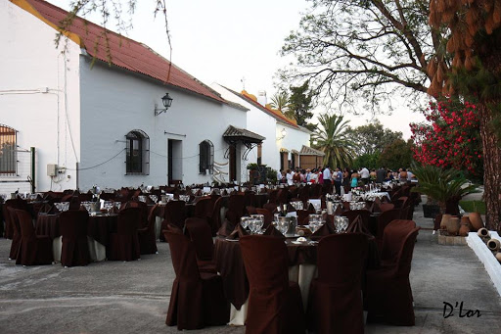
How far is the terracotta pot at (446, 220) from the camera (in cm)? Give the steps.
Edge pixels: (448, 214), (440, 229)
Physical size ≈ 34.5 cm
Size in the image = sqrt((448 - 440)^2 + (229 - 214)^2) = 17 px
Focal length ≈ 510 px
Depth = focal length * physical size / size in the image = 510 * 34.5 / 17 = 1035.0 cm
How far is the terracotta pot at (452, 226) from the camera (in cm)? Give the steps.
Edge pixels: (453, 215), (453, 235)
Physical size ≈ 39.2 cm
Size in the image = 235 - 215 = 20 px
Depth = focal length * physical size / size in the image = 510 * 39.2 / 20 = 999.6 cm
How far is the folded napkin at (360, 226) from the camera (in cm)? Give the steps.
Edge pixels: (346, 231), (373, 237)
Physical size ≈ 32.3 cm
Size in the image = sqrt((373 - 346)^2 + (237 - 231)^2) = 28 px
Depth = focal length * physical size / size in the image = 510 * 32.3 / 28 = 588.3 cm
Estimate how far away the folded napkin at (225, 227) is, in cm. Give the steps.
Edge pixels: (229, 220), (220, 237)
Physical size ≈ 21.1 cm
Size in the image = sqrt((229 - 220)^2 + (237 - 220)^2) = 19 px
Depth = focal length * physical size / size in the image = 510 * 21.1 / 19 = 566.4 cm
